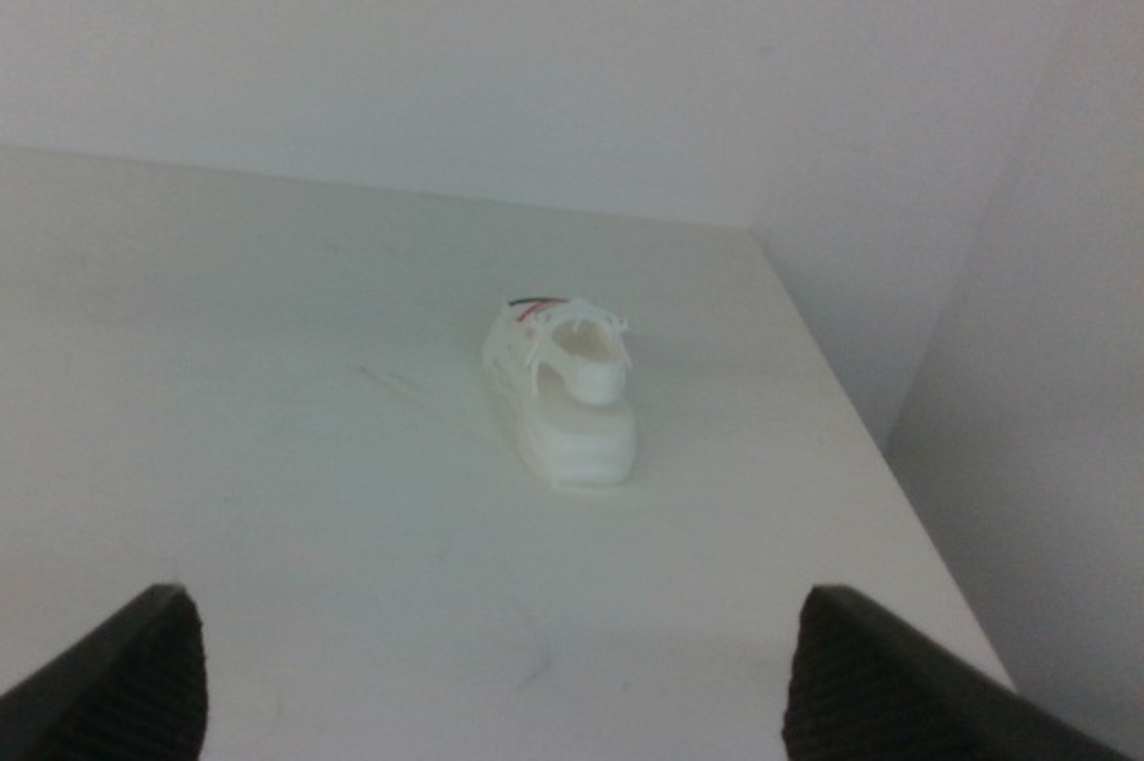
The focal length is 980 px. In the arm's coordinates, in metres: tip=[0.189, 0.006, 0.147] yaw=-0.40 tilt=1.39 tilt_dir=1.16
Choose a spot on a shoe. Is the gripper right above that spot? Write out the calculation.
Shoe: pixel (554, 359)
Spot straight below the gripper: below the picture
Error right in the picture ≈ 0.041 m
Error up in the picture ≈ 0.260 m
Picture right, in the arm's axes = (cos(yaw), sin(yaw)) = (cos(-0.40), sin(-0.40)) = (0.921, -0.389)
Picture up, in the arm's axes = (-sin(yaw), cos(yaw)) = (0.389, 0.921)
Move = error right · picture right + error up · picture up = 0.041 · (0.921, -0.389) + 0.260 · (0.389, 0.921) = (0.139, 0.224) m
Target = tip + move = (0.189, 0.006) + (0.139, 0.224) = (0.328, 0.230) m
Length of the move = √(0.139² + 0.224²) = 0.264 m
Lined up (within 0.02 m)? 0.264 ≥ 0.02, so no
